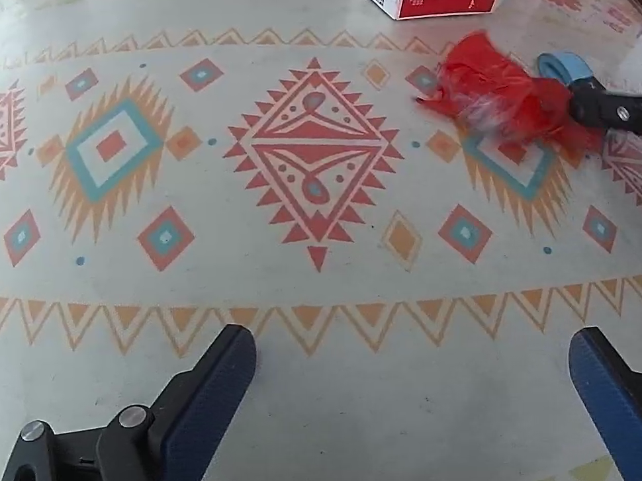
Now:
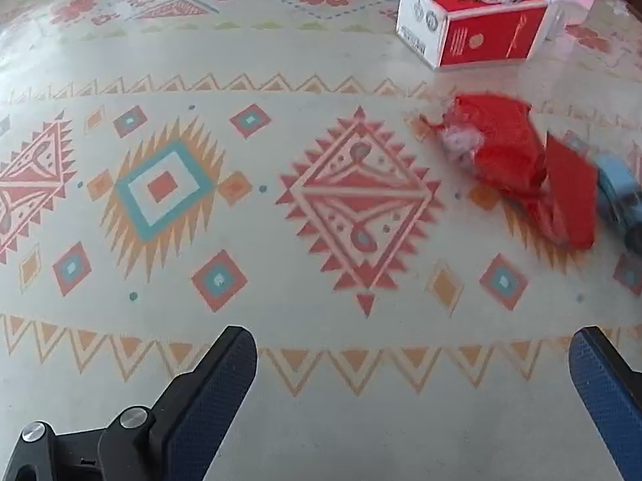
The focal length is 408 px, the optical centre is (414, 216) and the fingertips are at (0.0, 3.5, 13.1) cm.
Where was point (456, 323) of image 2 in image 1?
[414, 276]
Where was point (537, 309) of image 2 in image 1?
[501, 262]
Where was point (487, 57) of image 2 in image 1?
[449, 9]
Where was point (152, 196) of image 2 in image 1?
[101, 157]
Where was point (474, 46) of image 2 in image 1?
out of view
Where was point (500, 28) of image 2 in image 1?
out of view
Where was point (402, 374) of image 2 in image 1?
[357, 331]
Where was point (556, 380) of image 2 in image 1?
[524, 338]
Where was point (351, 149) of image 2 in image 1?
[304, 99]
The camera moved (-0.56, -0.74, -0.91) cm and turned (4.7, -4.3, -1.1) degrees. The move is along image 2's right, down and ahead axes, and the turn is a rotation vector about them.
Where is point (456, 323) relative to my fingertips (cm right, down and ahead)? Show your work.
In image 1: (414, 276)
Lens distortion: small
Corrected for the turn = (414, 276) rotated by (-4.7, 4.3, 1.1) degrees = (443, 311)
Parallax in x = 443 - 456 = -13 px
Pixels from centre = 443 - 414 = 29 px
Depth = (focal length * move right - pixels from centre * move ahead) / parallax = (408 * (-0.56) - 29 * (-0.91)) / (-13) = (-228.48 - (-26.39)) / (-13) = -202.09 / (-13) = 15.5 cm
Right of the camera = (x - centre x) * depth / focal length = (456 - 414) * 15.5 / 408 = 1.6 cm
Down from the camera = (y - centre y) * depth / focal length = (323 - 216) * 15.5 / 408 = 4.1 cm
Offset = (right, down, depth) - fingertips = (1.6, 4.1, 15.5) - (0.0, 3.5, 13.1) = (1.6, 0.6, 2.4) cm
Between the fingers? no
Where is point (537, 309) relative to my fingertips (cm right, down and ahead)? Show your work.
In image 1: (501, 262)
Lens distortion: small
Corrected for the turn = (501, 262) rotated by (-4.7, 4.3, 1.1) degrees = (534, 300)
Parallax in y = 300 - 309 = -9 px, too small to triangulate
Depth by eye: about 16.2 cm
Right of the camera: about 5.2 cm
Down from the camera: about 3.9 cm
Offset = (right, down, depth) - fingertips = (5.2, 3.9, 16.2) - (0.0, 3.5, 13.1) = (5.2, 0.4, 3.1) cm
Between the fingers? no
